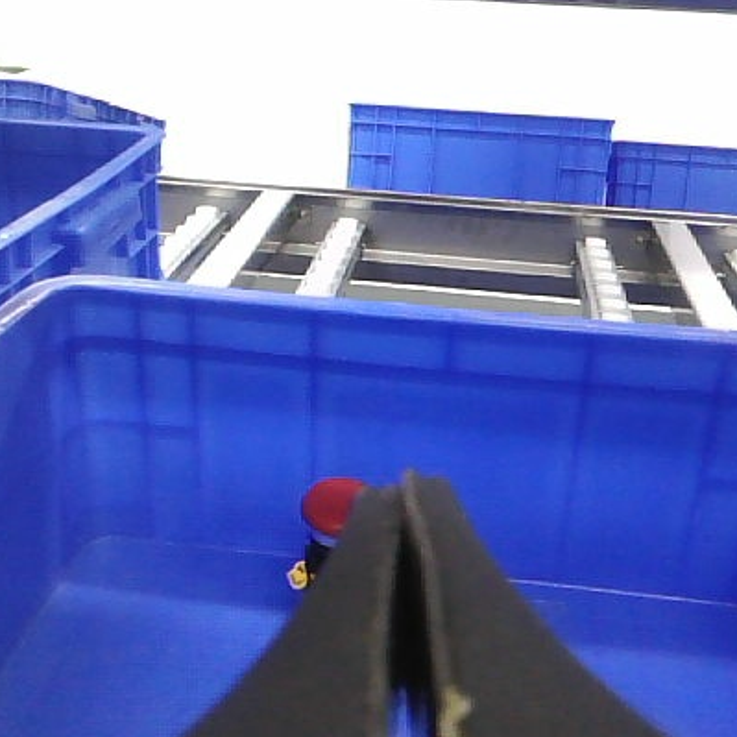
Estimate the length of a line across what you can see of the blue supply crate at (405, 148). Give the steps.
Actual size ≈ 36.1 cm
Edges: (351, 146), (607, 163)
Size in pixels = sqrt((607 - 351)^2 + (163 - 146)^2) = 257 px
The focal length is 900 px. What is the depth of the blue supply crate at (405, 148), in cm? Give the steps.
Distance = focal length * actual size / size in pixels = 900 * 36.1 / 257 = 126.4 cm
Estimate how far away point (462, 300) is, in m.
1.029
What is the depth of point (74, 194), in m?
0.583
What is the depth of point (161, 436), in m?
0.482
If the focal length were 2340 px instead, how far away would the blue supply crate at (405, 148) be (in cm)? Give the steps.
Distance = focal length * actual size / size in pixels = 2340 * 36.1 / 257 = 328.7 cm
